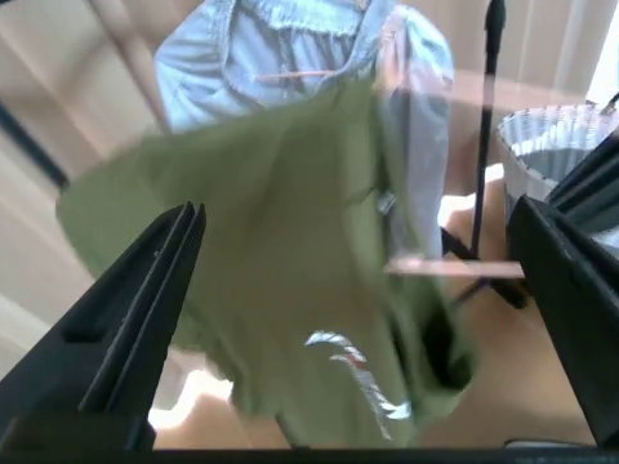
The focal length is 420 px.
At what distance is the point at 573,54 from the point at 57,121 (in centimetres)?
143.2

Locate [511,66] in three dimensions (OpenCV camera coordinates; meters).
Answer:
(0.586, -0.484, 1.210)

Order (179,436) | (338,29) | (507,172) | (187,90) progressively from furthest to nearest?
(179,436) → (507,172) → (187,90) → (338,29)

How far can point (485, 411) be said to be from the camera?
106.8cm

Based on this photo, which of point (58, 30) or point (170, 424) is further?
point (170, 424)

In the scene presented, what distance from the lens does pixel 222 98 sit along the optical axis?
2.035 ft

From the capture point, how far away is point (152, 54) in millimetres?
655

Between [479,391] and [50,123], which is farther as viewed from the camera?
[479,391]

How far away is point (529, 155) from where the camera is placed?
118.2 centimetres

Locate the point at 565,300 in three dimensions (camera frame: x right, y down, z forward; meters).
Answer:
(0.080, 0.022, 0.130)

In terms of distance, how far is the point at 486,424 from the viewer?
1050mm

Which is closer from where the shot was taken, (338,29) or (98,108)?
(338,29)

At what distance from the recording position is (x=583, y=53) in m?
1.292

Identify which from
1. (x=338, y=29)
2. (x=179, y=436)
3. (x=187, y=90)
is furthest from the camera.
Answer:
(x=179, y=436)

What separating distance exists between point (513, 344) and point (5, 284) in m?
1.183

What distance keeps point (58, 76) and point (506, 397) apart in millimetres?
1181

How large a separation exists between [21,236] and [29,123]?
0.222 m

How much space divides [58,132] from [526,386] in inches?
46.54

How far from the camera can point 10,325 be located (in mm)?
822

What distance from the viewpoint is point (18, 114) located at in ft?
2.035

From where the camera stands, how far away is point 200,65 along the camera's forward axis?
59.9 centimetres

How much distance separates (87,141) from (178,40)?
0.256m

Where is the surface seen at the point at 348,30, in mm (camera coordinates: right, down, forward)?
(46, -238, 496)
